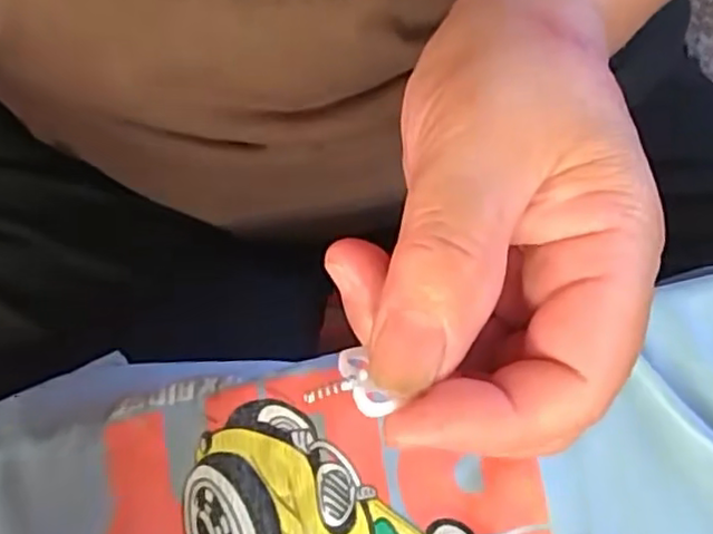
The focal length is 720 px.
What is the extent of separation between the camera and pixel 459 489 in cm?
22.7

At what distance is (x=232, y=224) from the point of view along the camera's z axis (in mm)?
333

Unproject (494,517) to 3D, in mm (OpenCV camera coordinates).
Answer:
(43, 76, 222)

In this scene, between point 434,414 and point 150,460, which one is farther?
point 150,460

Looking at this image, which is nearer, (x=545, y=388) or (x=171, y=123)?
(x=545, y=388)

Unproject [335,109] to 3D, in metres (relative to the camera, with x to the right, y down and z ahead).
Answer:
(-0.007, -0.061, 0.274)

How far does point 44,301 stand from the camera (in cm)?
29.6

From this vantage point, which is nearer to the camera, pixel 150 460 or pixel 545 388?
pixel 545 388

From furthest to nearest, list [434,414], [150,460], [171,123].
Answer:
[171,123]
[150,460]
[434,414]

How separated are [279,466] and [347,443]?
0.023 metres

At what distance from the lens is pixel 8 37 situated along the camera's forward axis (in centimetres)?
27.0

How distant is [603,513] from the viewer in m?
0.222

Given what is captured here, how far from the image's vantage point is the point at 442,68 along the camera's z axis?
165mm

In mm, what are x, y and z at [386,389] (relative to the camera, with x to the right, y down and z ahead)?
(7, 25, 148)

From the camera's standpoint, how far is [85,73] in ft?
0.860

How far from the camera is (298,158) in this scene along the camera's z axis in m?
0.295

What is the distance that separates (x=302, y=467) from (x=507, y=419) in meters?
0.110

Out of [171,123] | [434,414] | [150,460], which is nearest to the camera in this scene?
[434,414]

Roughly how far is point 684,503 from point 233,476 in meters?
0.140

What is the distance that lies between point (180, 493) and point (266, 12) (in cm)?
15.9

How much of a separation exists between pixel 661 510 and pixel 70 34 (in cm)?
24.9

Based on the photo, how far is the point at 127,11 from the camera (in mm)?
241

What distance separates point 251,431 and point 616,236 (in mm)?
139
